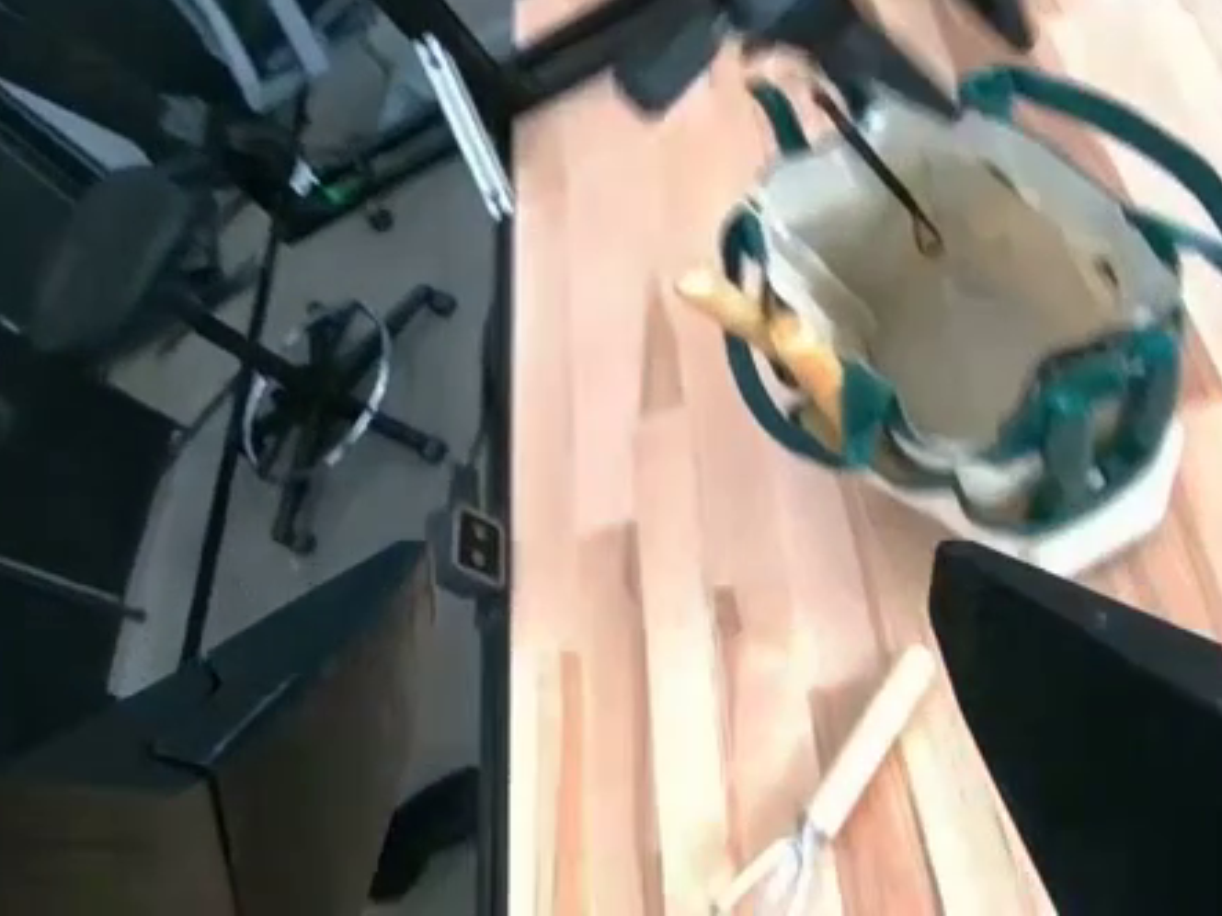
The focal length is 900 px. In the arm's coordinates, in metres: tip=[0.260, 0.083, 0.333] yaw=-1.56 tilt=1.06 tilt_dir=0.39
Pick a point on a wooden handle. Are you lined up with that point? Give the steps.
Wooden handle: pixel (889, 710)
Going straight down, the gripper lands at: (1128, 877)
Offset right in the image ~ -0.076 m
Offset up in the image ~ 0.071 m
Image right, in the arm's axes = (cos(yaw), sin(yaw)) = (cos(-1.56), sin(-1.56)) = (0.011, -1.000)
Image up, in the arm's axes = (-sin(yaw), cos(yaw)) = (1.000, 0.011)
Move = offset right * image right + offset up * image up = -0.076 * (0.011, -1.000) + 0.071 * (1.000, 0.011) = (0.070, 0.077) m
Goal = tip + move = (0.260, 0.083) + (0.070, 0.077) = (0.330, 0.160) m
Distance to move = sqrt(0.070**2 + 0.077**2) = 0.104 m
Lined up (within 0.02 m)? 0.104 >= 0.02, so no
